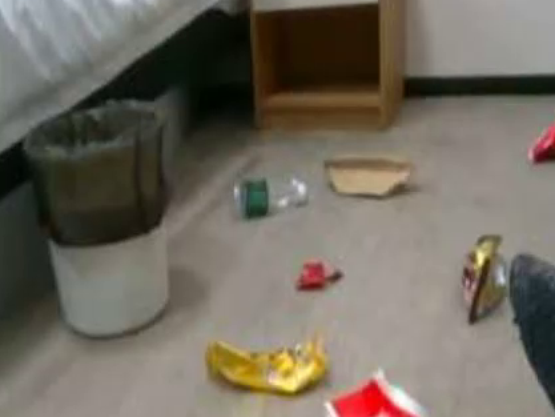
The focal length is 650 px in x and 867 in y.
Q1. I'd like to know which is nearer the camera: the point at <450, 389> or the point at <216, 157>.
A1. point at <450, 389>

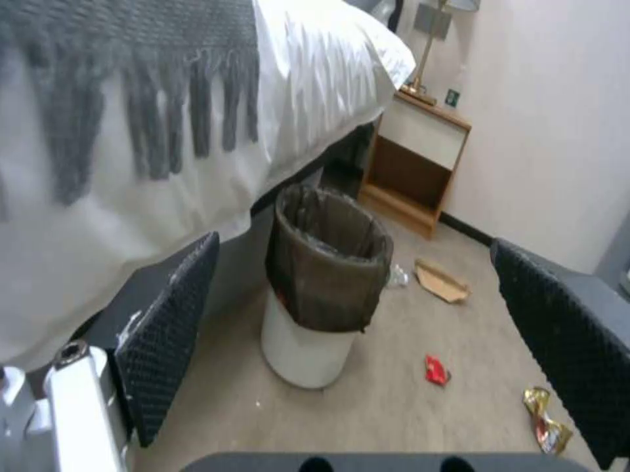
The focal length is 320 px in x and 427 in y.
Q2. I'd like to know which is nearer the camera: the point at <424, 301> or the point at <589, 225>.
A2. point at <424, 301>

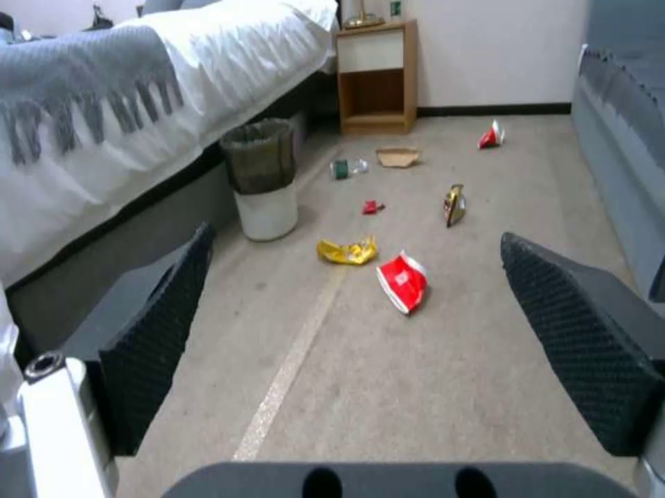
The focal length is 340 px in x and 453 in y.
Q3. I'd like to know which is nearer the camera: the point at <584, 42> or the point at <298, 265>.
A3. point at <298, 265>

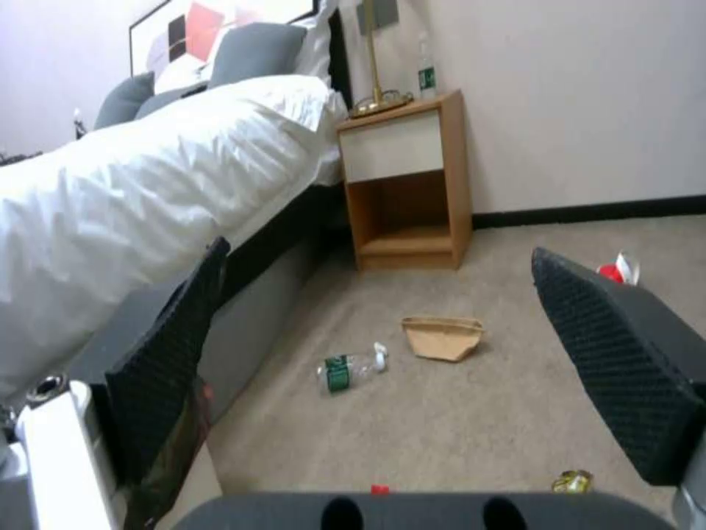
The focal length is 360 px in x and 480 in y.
Q4. I'd like to know which is nearer the camera: the point at <476, 40> or the point at <528, 302>.
A4. point at <528, 302>

